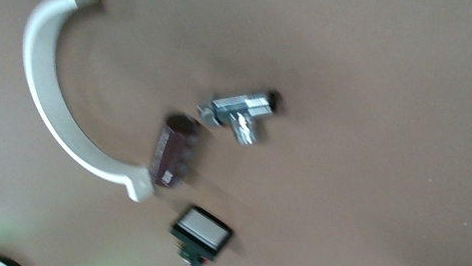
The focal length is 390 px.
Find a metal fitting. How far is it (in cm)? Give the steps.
Location: (239, 111)
Edge pixels: (237, 96), (242, 144)
Apparent size = sqrt((242 - 237)**2 + (144 - 96)**2) = 48 px
Real size ~ 3.8 cm
Depth = focal length * real size / apparent size = 390 * 3.8 / 48 = 30.9 cm
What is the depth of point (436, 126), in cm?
25.8
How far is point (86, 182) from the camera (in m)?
0.411
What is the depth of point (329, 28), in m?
0.256
